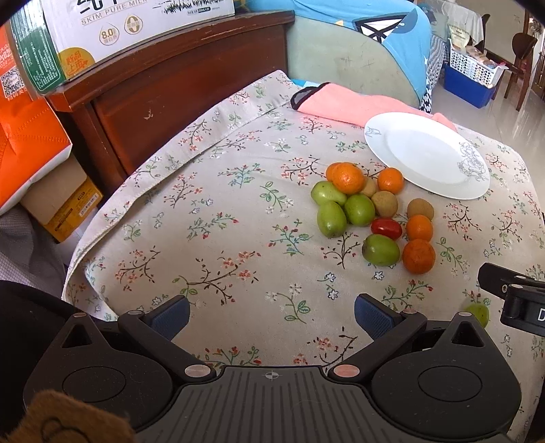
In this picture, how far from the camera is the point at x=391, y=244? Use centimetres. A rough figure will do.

That's 21 cm.

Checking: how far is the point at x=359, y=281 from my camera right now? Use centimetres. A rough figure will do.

21 cm.

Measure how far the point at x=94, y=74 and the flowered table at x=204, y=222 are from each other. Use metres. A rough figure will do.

About 0.22 m.

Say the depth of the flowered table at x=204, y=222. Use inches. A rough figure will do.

It's roughly 10 in from the lens.

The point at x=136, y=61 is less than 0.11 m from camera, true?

nope

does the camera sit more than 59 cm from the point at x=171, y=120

nope

